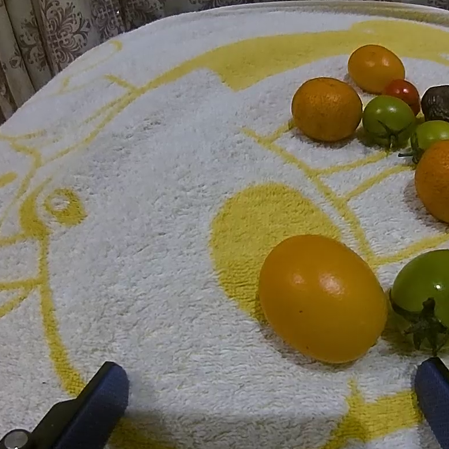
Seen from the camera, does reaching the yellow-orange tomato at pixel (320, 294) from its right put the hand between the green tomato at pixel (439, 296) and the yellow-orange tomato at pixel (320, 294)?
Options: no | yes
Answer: yes
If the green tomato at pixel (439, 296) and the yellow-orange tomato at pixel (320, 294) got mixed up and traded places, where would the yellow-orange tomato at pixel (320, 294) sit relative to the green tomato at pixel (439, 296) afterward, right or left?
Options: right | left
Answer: right
